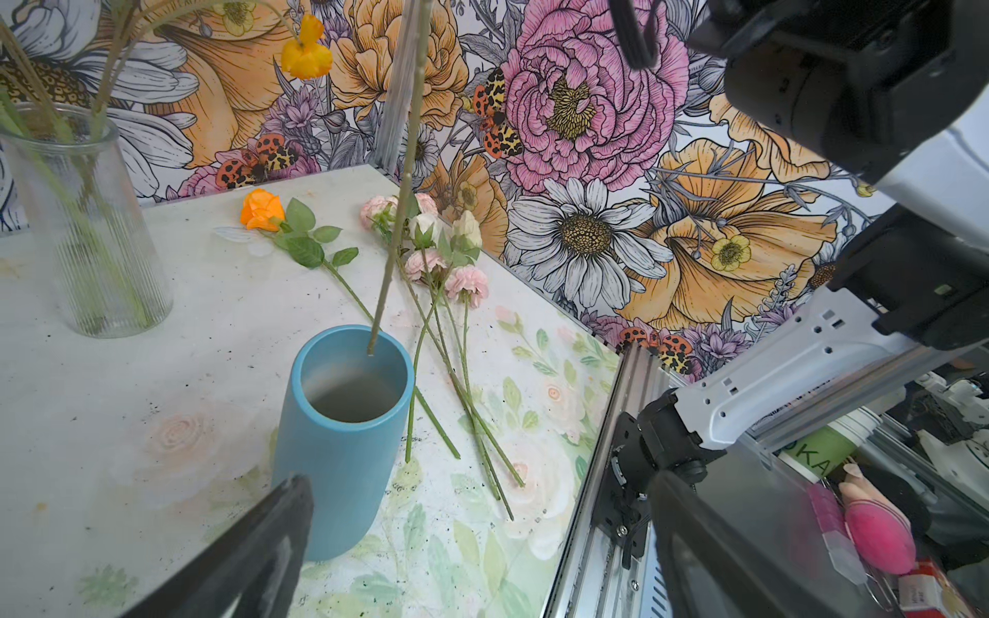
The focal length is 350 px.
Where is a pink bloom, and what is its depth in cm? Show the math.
Location: (469, 279)
Edges: (448, 276), (488, 293)
Apparent size = √((488 − 448)² + (293 − 276)²) = 43 px
True size ≈ 7.4 cm
Distance from the camera = focal length × true size ÷ apparent size = 350 × 7.4 ÷ 43 = 60.2 cm
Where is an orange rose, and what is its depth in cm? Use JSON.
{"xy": [262, 204], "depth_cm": 53.1}
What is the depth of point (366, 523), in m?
0.305
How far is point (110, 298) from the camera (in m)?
0.354
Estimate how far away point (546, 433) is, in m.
0.504
